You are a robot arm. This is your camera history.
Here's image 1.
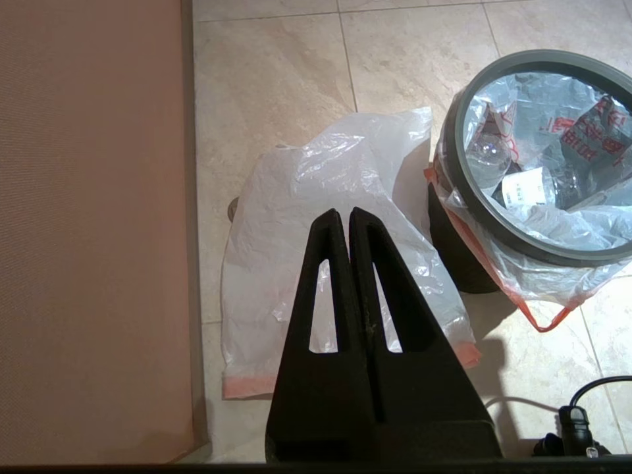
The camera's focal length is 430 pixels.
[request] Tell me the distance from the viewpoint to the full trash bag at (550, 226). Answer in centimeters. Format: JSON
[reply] {"answer_cm": 46.5}
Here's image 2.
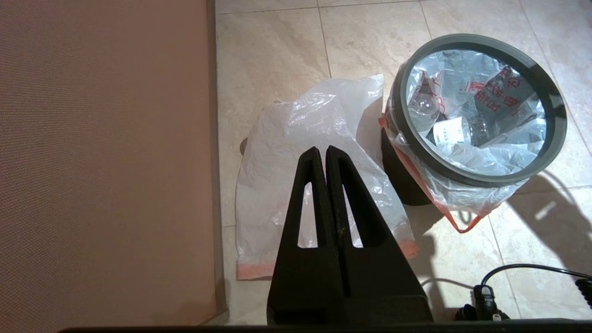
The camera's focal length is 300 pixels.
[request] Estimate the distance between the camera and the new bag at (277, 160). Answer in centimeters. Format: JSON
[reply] {"answer_cm": 55.6}
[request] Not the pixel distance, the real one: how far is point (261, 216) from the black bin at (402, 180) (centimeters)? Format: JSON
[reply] {"answer_cm": 29.9}
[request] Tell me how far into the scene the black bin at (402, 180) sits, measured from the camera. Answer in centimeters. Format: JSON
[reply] {"answer_cm": 62.4}
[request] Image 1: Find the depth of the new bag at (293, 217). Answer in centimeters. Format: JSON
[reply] {"answer_cm": 54.5}
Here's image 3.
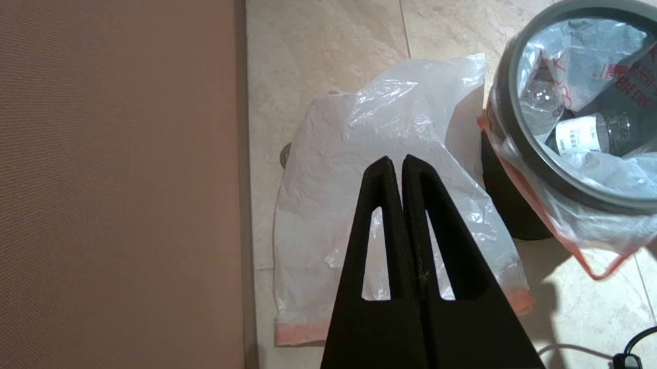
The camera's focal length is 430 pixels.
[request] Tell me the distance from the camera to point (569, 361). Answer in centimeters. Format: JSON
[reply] {"answer_cm": 60.7}
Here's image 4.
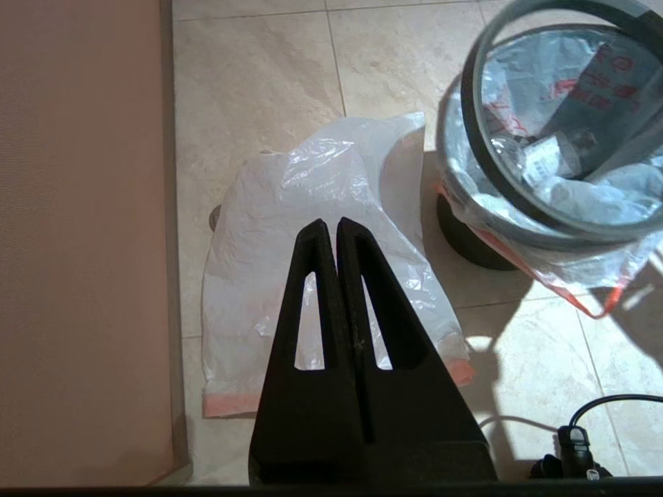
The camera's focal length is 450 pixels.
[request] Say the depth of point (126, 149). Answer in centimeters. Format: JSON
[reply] {"answer_cm": 48.0}
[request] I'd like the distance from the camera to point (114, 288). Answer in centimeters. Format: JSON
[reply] {"answer_cm": 40.3}
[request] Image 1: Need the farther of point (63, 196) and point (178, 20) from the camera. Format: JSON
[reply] {"answer": "point (178, 20)"}
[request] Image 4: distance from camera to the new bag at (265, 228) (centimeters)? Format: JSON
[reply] {"answer_cm": 54.2}
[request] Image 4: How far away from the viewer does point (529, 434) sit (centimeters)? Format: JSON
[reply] {"answer_cm": 65.8}
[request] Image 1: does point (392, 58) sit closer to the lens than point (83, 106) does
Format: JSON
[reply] {"answer": false}
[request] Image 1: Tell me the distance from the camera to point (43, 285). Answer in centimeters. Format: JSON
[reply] {"answer_cm": 27.0}
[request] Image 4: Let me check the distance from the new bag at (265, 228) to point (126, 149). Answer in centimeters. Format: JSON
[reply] {"answer_cm": 18.0}
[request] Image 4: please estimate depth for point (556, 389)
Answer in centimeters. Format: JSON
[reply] {"answer_cm": 68.3}
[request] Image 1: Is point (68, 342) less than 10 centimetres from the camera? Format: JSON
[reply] {"answer": false}
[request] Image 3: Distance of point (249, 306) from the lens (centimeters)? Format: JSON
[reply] {"answer_cm": 60.3}
